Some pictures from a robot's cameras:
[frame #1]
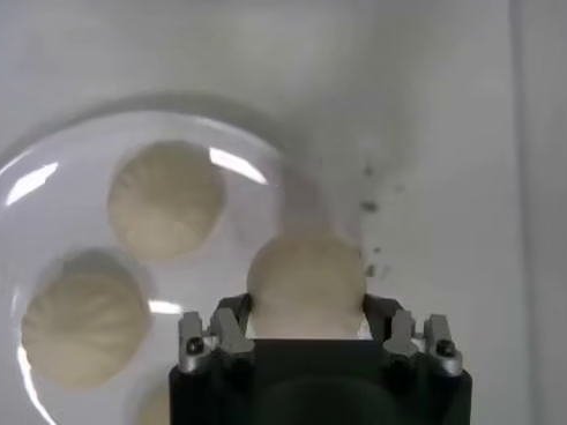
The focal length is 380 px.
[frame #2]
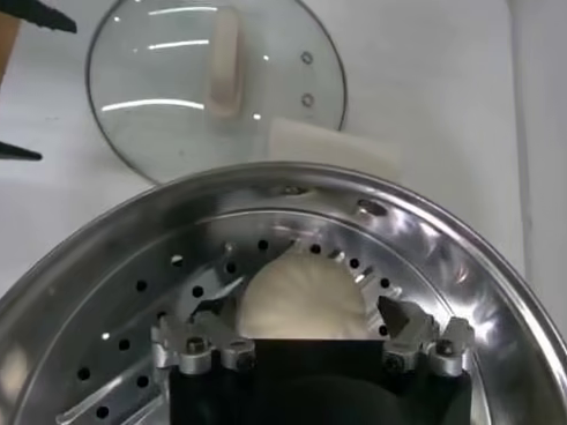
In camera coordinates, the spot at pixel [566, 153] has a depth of 41.9 cm.
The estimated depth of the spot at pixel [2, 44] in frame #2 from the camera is 107.7 cm.
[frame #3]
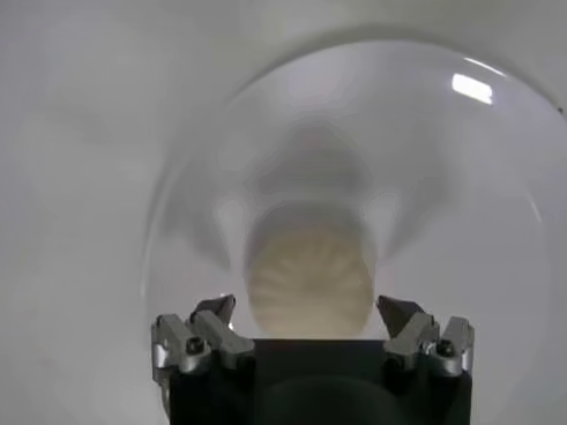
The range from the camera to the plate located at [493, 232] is 26.1 cm.
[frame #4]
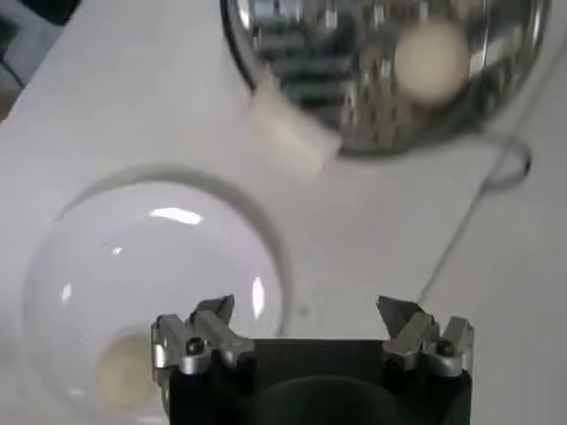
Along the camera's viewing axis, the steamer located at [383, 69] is 37.9 cm out.
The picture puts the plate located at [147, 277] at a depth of 48.9 cm.
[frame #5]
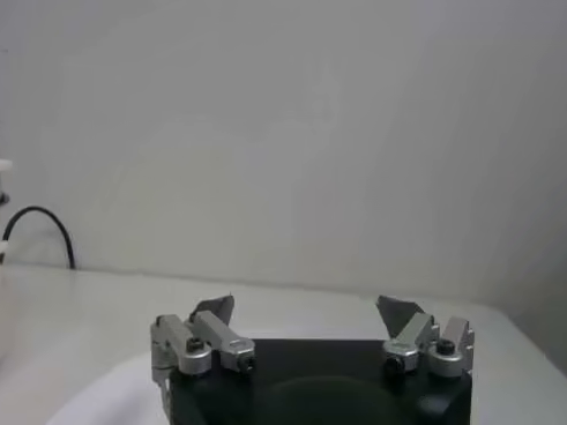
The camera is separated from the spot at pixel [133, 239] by 57.9 cm.
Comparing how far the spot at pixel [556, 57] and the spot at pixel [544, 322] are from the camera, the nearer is the spot at pixel [556, 57].
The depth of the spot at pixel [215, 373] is 13.9 cm.
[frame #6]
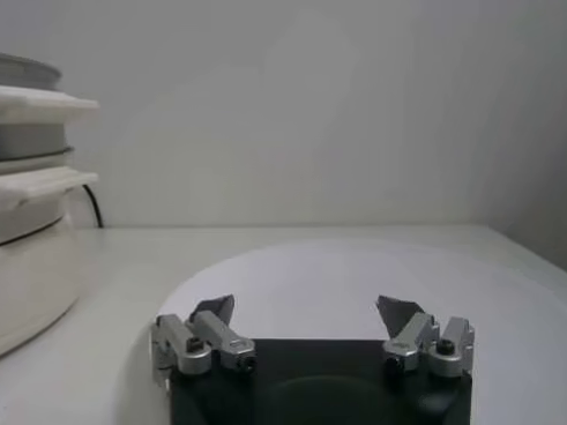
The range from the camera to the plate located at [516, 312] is 31.1 cm.
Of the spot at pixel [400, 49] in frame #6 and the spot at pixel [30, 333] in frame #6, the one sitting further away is the spot at pixel [400, 49] in frame #6.
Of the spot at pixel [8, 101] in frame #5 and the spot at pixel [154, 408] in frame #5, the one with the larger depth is the spot at pixel [8, 101] in frame #5.
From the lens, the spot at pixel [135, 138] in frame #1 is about 28.1 cm away.
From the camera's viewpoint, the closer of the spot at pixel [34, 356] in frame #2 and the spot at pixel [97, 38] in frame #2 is the spot at pixel [34, 356] in frame #2.
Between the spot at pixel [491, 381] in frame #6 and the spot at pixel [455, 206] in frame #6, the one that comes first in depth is the spot at pixel [491, 381] in frame #6.
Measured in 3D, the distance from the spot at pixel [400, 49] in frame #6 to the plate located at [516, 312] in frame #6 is 40.2 cm.
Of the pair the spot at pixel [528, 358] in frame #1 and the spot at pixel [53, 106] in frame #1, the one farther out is the spot at pixel [528, 358] in frame #1.
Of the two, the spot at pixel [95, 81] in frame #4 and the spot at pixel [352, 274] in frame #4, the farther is the spot at pixel [352, 274] in frame #4.
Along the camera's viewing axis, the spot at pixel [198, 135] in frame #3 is 25.7 cm out.
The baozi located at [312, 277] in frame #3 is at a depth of 24.3 cm.
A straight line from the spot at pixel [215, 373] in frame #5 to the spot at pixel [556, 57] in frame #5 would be 53.8 cm long.
